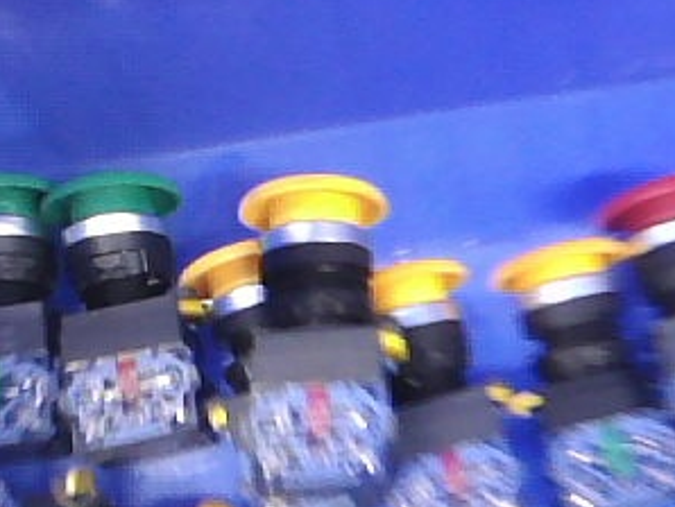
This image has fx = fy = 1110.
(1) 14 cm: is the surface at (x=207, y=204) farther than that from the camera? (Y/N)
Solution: Y
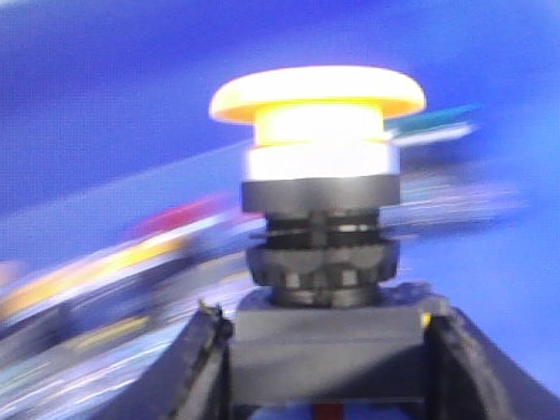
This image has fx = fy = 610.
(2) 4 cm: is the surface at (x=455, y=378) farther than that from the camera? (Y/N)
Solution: Y
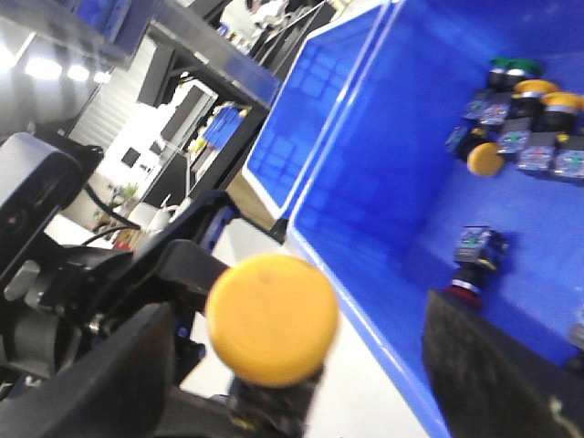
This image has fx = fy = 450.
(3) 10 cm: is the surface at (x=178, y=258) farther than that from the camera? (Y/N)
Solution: Y
